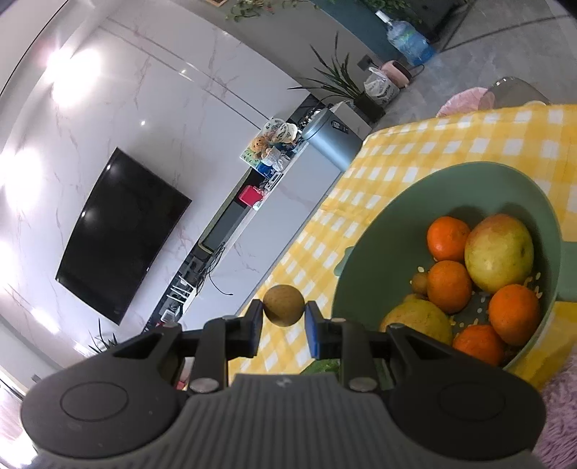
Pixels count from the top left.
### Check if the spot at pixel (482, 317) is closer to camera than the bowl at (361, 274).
Yes

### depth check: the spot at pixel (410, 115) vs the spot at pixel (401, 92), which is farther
The spot at pixel (401, 92), it's more distant.

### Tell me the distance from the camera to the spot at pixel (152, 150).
Depth: 1.67 m.

